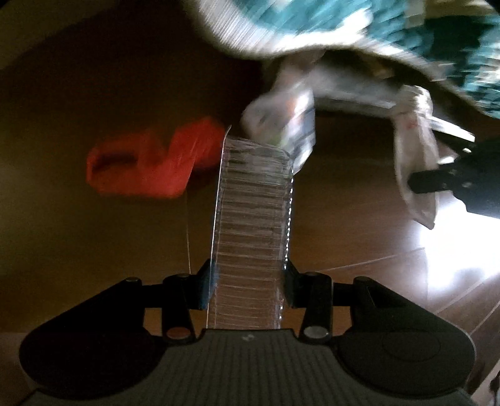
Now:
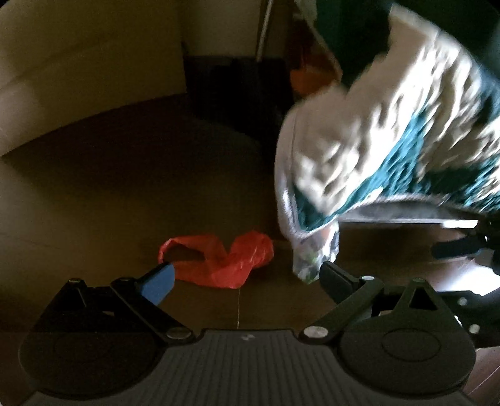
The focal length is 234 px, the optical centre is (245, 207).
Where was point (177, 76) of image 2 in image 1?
out of view
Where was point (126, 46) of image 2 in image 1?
out of view
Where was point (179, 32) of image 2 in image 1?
out of view
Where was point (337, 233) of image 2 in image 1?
[310, 108]
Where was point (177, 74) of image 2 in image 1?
out of view
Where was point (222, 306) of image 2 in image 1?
[162, 223]
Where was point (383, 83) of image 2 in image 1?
out of view
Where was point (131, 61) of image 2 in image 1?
out of view
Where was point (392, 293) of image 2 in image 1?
on the gripper
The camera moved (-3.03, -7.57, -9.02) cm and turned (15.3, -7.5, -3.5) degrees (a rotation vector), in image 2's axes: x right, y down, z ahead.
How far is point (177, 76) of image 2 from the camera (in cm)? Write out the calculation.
Match in image 1: out of view, so can't triangulate
Estimated depth: about 52.8 cm
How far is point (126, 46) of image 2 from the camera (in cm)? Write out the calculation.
Match in image 1: out of view, so can't triangulate
Estimated depth: about 40.1 cm
